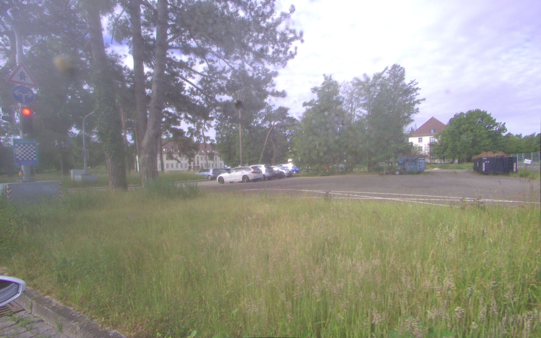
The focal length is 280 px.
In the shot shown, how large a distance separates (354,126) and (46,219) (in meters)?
28.6

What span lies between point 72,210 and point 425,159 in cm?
3254

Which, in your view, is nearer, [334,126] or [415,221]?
[415,221]

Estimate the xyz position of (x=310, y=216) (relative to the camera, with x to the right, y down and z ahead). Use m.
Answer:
(0.84, 0.86, 5.81)

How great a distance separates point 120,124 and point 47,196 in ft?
16.7

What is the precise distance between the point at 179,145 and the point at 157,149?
26.9 metres

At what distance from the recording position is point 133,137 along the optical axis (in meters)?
70.5

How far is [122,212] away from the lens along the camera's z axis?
7484 millimetres

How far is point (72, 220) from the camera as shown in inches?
256

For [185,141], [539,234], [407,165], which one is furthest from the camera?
[185,141]

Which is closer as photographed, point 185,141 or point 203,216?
point 203,216

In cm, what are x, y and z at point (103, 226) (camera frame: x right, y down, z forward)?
(-348, 105, 577)

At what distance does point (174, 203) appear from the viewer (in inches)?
314

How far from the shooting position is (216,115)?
1809 cm

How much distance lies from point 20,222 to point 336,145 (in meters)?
25.2

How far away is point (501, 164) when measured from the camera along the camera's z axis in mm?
24336

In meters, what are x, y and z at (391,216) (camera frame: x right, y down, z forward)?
(2.12, 0.72, 4.85)

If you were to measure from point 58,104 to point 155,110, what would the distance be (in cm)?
2821

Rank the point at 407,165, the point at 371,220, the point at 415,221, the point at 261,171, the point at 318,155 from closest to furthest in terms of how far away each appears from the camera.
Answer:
1. the point at 415,221
2. the point at 371,220
3. the point at 261,171
4. the point at 407,165
5. the point at 318,155

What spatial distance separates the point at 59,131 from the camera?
3386cm

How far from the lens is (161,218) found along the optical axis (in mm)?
6078

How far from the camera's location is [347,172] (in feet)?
97.7
